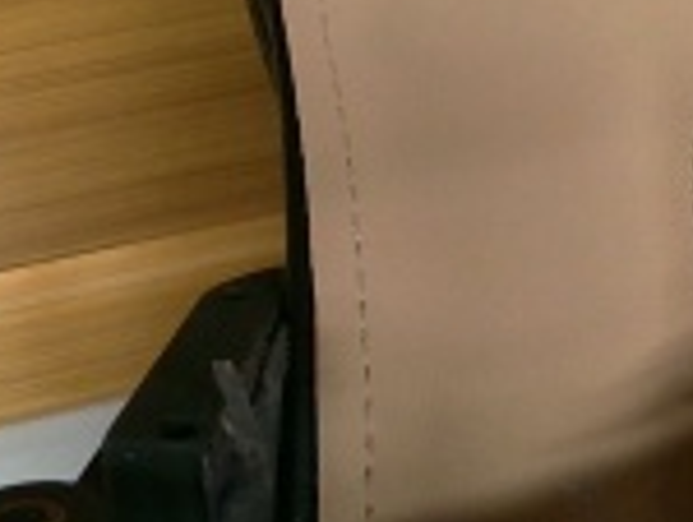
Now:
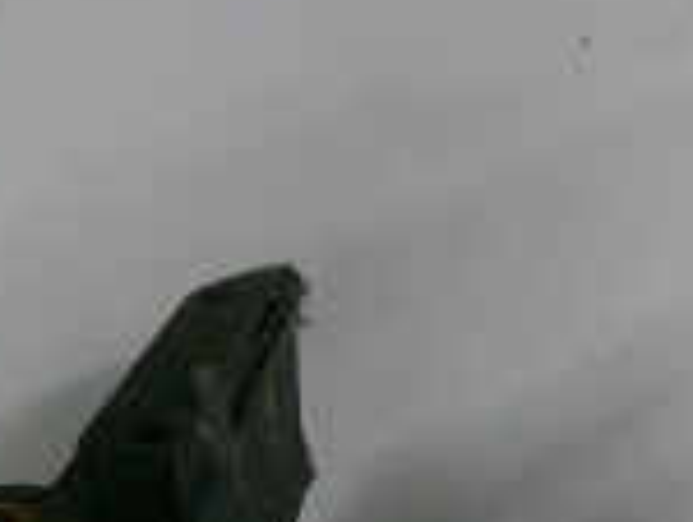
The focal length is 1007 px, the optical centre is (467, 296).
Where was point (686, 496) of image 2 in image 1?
out of view
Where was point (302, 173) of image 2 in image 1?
out of view
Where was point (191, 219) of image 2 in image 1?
out of view
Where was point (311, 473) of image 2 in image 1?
out of view
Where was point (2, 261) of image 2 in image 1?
out of view
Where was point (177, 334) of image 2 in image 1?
on the gripper
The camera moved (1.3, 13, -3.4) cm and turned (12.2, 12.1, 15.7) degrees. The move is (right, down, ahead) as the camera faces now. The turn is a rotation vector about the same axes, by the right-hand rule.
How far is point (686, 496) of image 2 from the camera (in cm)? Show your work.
Match in image 1: out of view, so can't triangulate
Depth by eye ≈ 13.4 cm
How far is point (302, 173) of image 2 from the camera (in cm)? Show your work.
Match in image 1: out of view, so can't triangulate
Depth by eye ≈ 14.6 cm
